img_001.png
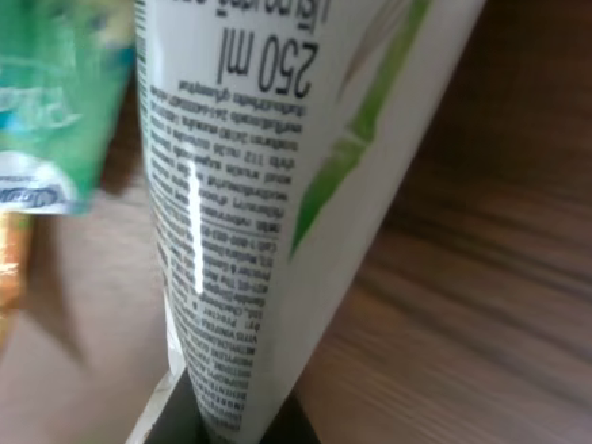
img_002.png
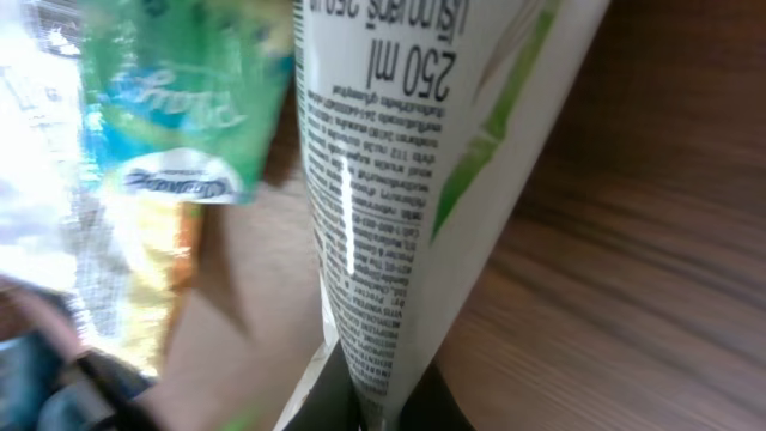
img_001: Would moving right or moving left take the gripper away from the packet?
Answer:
right
